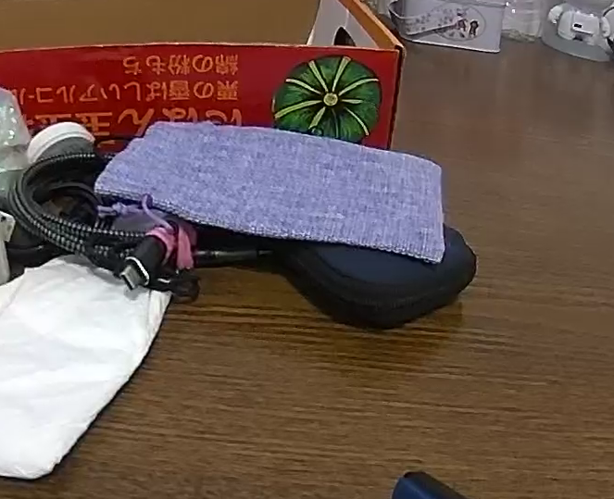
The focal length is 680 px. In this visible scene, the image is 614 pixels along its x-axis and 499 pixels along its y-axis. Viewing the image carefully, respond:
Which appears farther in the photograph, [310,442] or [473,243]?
[473,243]

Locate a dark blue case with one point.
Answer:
(391, 281)

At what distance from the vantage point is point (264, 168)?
0.300 meters

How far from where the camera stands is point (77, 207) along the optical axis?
0.289m

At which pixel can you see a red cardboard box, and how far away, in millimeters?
[113, 92], 342 millimeters

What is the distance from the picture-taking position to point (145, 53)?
0.333 metres

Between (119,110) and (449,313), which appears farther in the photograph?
(119,110)

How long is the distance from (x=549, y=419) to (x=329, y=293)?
0.095m

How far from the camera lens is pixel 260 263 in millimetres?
297

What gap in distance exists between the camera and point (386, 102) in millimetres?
368

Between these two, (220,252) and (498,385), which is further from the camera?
(220,252)

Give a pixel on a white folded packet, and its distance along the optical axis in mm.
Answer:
(39, 365), 213 mm

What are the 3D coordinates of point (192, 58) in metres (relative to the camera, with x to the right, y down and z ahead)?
(-0.055, -0.098, 0.339)

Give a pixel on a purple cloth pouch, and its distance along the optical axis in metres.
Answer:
(275,189), 0.289 metres

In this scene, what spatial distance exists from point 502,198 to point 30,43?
399 mm

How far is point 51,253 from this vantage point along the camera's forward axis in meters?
0.276

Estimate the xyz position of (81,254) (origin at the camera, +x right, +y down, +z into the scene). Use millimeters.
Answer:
(-88, 1, 259)

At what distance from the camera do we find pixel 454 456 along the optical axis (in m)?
0.214

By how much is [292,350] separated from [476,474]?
8.2 centimetres

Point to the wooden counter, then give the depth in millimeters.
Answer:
[585,351], 268 millimeters

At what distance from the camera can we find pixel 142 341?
0.767ft

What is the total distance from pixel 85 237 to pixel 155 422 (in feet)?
0.286
